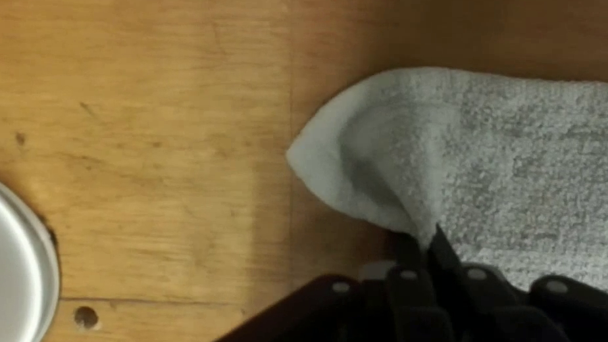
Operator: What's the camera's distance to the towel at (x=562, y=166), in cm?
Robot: 15 centimeters.
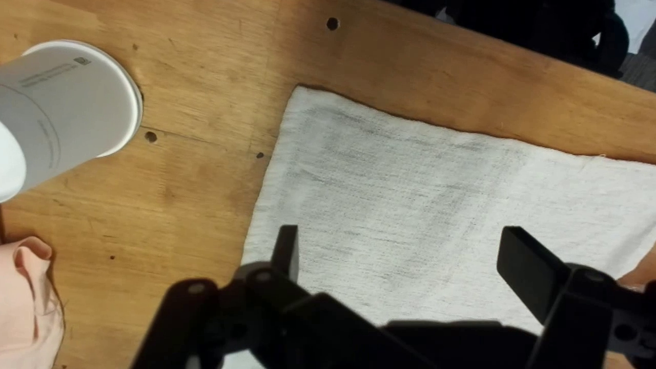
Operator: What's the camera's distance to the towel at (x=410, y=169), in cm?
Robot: 34 centimeters.
